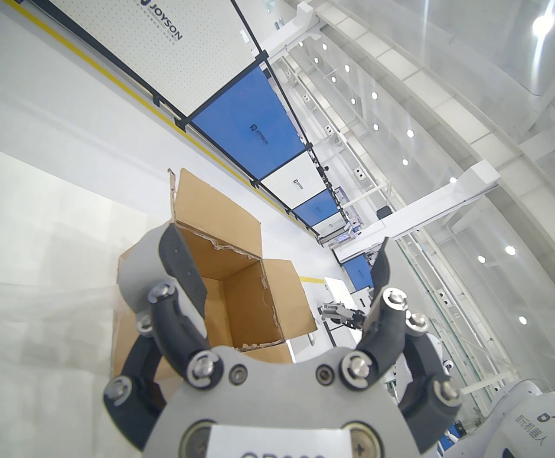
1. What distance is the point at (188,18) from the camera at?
The point at (188,18) sits about 151.4 centimeters away.
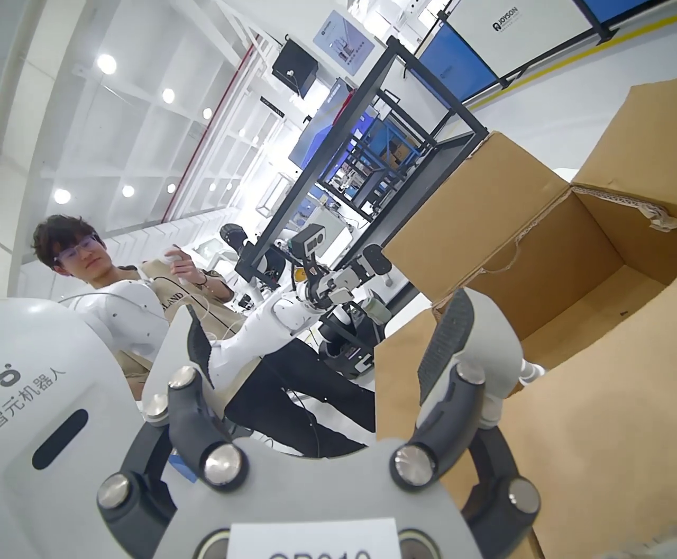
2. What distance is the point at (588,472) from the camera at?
The point at (588,472) sits about 14.7 centimeters away.
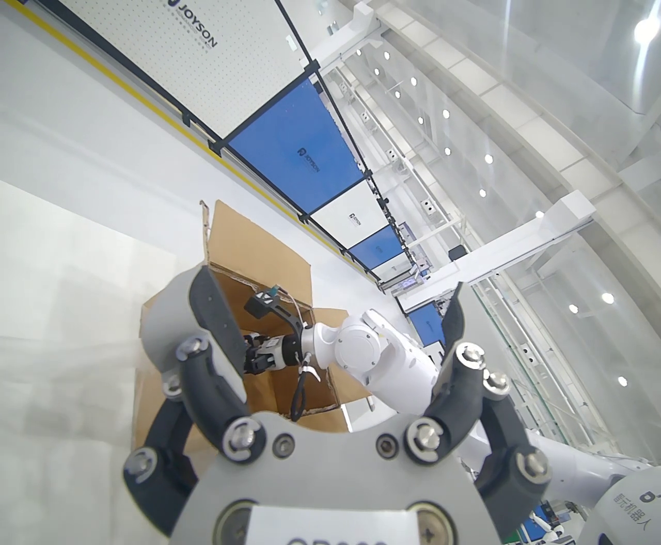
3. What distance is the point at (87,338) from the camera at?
The point at (87,338) sits about 32.5 centimeters away.
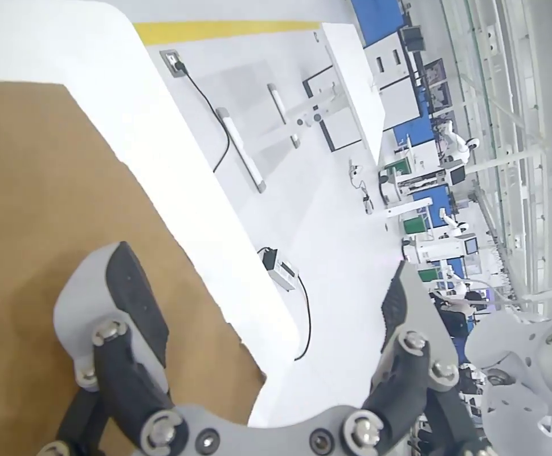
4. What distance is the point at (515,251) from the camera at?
The point at (515,251) sits about 549.3 centimeters away.
